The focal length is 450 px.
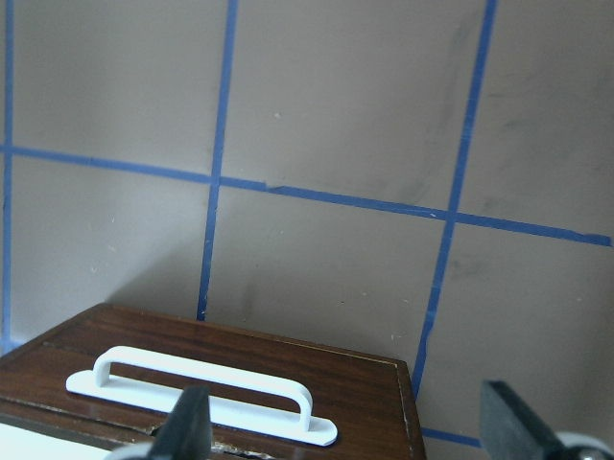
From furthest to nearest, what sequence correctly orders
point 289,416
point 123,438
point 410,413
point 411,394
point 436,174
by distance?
point 436,174 → point 411,394 → point 410,413 → point 289,416 → point 123,438

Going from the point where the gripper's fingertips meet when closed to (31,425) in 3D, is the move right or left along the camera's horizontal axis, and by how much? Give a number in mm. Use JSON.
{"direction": "left", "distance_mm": 197}

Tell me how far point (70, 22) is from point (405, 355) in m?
0.48

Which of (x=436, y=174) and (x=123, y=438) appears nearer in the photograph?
(x=123, y=438)

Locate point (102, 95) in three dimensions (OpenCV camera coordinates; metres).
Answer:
(-0.212, -0.140, 0.457)

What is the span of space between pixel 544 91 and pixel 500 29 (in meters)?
0.07

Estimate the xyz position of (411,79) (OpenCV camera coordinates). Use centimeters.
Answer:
(9.6, -14.3, 41.7)

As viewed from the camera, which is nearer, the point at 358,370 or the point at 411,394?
the point at 411,394

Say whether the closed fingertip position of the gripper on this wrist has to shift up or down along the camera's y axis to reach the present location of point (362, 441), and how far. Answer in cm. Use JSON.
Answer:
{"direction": "down", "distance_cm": 9.9}

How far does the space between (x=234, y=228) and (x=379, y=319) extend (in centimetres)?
17.8

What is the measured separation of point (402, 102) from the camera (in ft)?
1.38

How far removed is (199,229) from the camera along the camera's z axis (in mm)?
471

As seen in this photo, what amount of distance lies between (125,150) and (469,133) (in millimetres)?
346

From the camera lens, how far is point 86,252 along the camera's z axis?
1.616 feet

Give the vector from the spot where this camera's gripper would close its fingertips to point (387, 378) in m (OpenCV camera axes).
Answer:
(0.063, 0.083, 0.267)

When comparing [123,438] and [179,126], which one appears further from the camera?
[179,126]

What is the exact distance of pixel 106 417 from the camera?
30.7cm

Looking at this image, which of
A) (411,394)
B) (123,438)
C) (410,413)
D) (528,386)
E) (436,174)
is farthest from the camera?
(528,386)

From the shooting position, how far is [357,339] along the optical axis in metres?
0.47

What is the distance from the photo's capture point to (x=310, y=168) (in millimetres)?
444

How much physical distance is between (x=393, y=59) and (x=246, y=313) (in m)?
0.30

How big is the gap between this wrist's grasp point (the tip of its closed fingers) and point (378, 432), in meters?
0.21

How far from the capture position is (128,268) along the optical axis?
1.608ft

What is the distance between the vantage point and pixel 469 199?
0.43 metres

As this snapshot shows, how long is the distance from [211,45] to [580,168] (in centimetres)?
37.0

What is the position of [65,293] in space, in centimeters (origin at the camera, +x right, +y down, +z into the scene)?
(-27.6, 7.1, 50.6)

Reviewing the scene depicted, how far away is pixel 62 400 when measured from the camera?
31.8 centimetres
